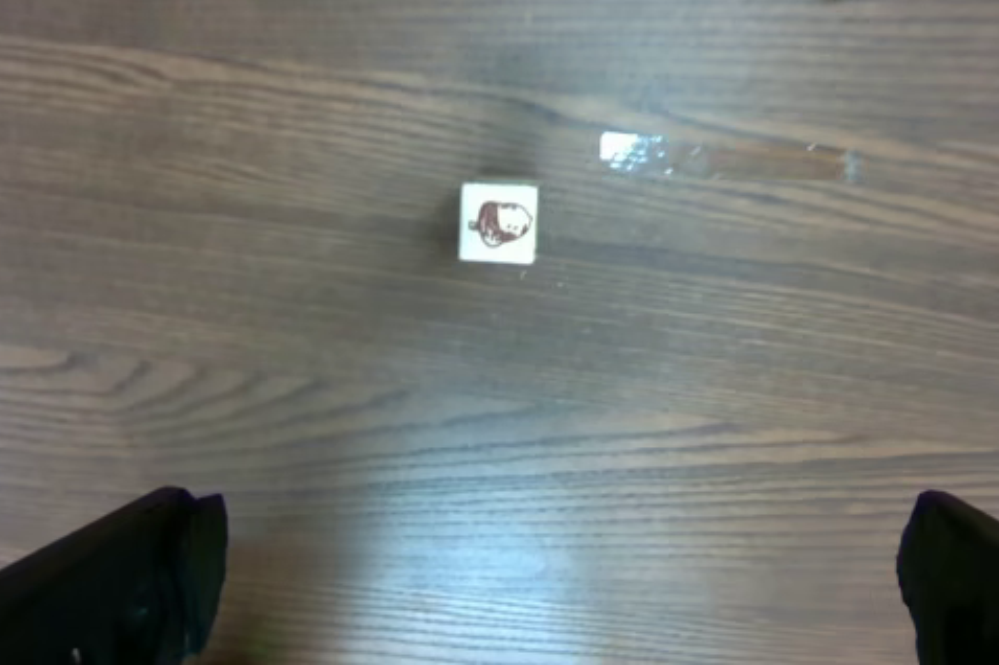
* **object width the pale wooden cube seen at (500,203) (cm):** 2.9
